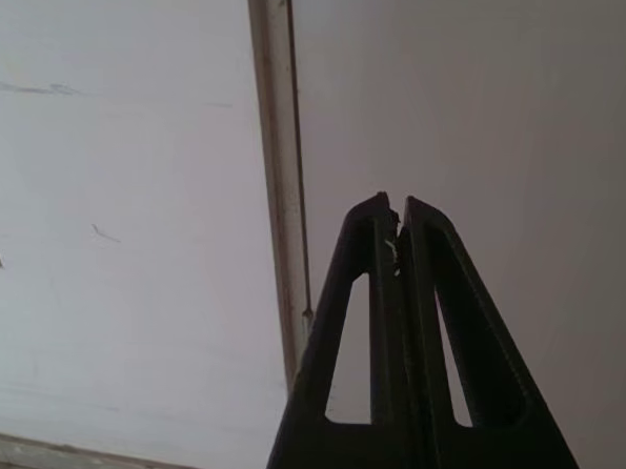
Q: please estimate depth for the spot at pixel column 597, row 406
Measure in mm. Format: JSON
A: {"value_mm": 909}
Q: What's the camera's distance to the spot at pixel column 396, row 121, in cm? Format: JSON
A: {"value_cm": 70.4}
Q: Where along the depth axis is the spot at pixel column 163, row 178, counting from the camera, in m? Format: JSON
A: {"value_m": 0.785}
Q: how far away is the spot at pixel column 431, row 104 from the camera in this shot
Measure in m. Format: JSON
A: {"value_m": 0.683}
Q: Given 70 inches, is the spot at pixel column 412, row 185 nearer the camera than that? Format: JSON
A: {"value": true}
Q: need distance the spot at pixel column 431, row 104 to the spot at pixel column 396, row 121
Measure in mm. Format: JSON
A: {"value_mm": 42}
